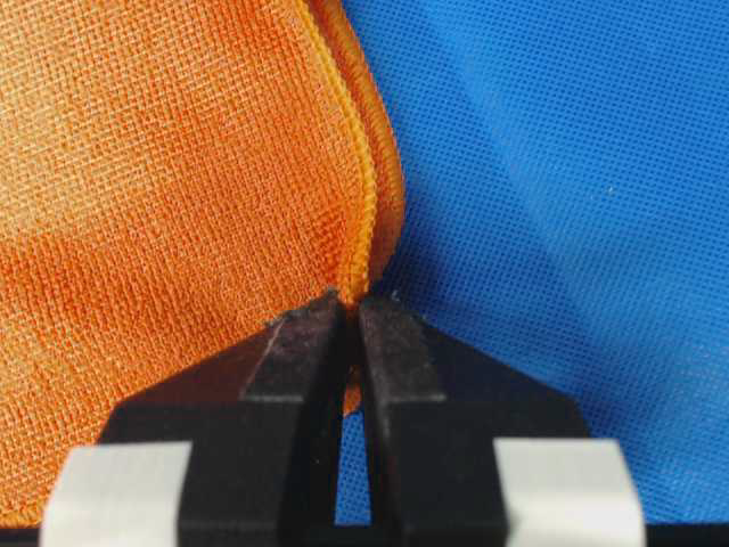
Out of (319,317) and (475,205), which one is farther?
(475,205)

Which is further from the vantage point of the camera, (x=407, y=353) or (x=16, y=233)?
(x=16, y=233)

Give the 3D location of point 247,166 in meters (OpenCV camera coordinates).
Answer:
(-0.026, -0.027, 0.170)

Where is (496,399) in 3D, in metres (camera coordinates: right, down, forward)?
(0.016, 0.014, 0.087)

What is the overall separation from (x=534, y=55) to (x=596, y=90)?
0.017 metres

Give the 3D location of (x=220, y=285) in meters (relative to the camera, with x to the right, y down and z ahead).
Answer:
(-0.032, 0.000, 0.170)

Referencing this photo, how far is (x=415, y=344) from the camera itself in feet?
0.369

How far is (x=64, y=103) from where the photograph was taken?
17.1cm

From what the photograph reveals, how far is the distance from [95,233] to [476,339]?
9.2 cm

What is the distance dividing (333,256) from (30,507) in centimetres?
8.9

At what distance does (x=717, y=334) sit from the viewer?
0.168 meters

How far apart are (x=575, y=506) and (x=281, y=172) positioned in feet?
0.372

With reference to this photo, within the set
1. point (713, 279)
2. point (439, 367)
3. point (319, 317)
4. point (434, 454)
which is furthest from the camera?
point (713, 279)

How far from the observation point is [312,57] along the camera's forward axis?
0.560 ft

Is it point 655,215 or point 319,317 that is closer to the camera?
point 319,317

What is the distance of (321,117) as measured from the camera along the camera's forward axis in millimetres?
171

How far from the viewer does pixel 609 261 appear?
0.172 metres

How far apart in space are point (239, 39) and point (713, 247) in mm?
119

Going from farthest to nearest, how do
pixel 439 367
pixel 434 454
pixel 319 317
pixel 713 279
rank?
pixel 713 279 > pixel 319 317 > pixel 439 367 > pixel 434 454

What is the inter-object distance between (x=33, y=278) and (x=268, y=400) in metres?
0.104

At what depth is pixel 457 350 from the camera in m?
0.109

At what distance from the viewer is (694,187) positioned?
172mm

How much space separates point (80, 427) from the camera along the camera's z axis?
169 millimetres
